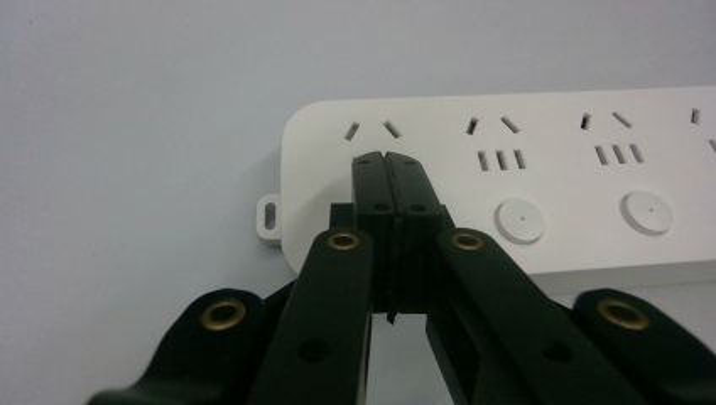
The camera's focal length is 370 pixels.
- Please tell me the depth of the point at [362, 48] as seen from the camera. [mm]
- I'd say 188mm.
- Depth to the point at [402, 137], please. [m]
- Looks like 0.127m.
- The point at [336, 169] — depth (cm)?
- Depth: 12.0cm.
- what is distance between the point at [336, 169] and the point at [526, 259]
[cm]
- I get 6.5cm.
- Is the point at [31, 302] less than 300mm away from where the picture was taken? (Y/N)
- Y
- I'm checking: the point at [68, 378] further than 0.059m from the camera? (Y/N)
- Y
